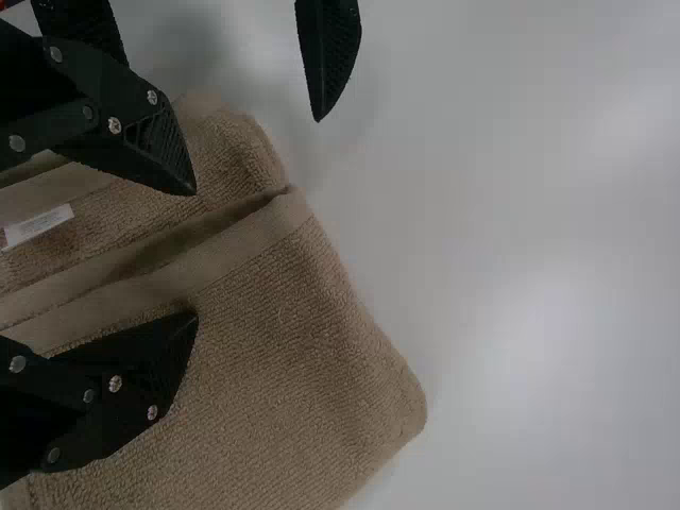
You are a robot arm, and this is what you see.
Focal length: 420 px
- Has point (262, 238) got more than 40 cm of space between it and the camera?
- No.
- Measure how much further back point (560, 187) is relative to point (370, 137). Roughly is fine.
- Roughly 6 cm farther from the camera.
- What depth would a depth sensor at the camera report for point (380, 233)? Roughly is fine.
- Around 29 cm.
